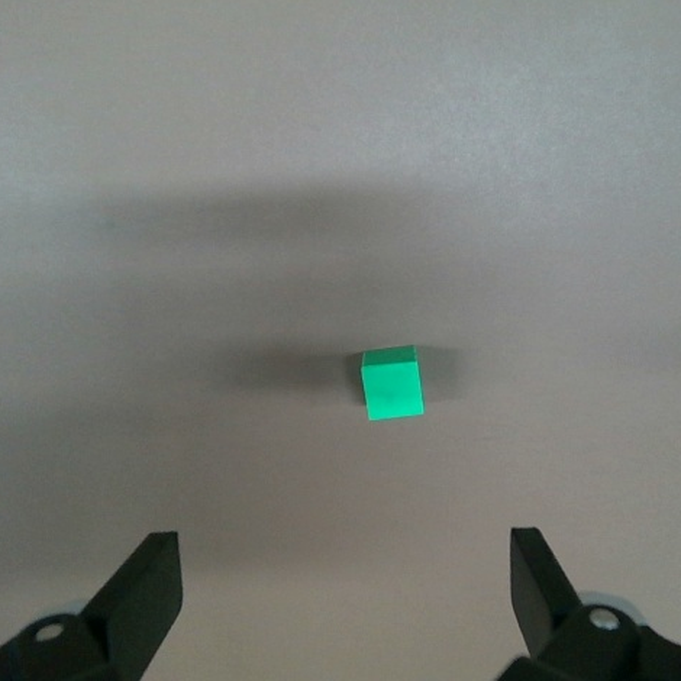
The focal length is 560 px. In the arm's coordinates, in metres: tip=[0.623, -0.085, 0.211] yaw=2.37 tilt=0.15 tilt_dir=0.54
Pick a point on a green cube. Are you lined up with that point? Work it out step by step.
Green cube: at (393, 384)
Going straight down, the gripper lands at: (376, 338)
Offset right in the picture ≈ 0.012 m
Offset up in the picture ≈ -0.021 m
Picture right, in the arm's axes = (cos(yaw), sin(yaw)) = (cos(2.37), sin(2.37)) = (-0.717, 0.697)
Picture up, in the arm's axes = (-sin(yaw), cos(yaw)) = (-0.697, -0.717)
Move = offset right × picture right + offset up × picture up = 0.012 × (-0.717, 0.697) + (-0.021) × (-0.697, -0.717) = (0.006, 0.023) m
Goal = tip + move = (0.623, -0.085) + (0.006, 0.023) = (0.629, -0.062) m
Length of the move = √(0.006² + 0.023²) = 0.024 m
Lined up (within 0.02 m)? 0.024 ≥ 0.02, so no
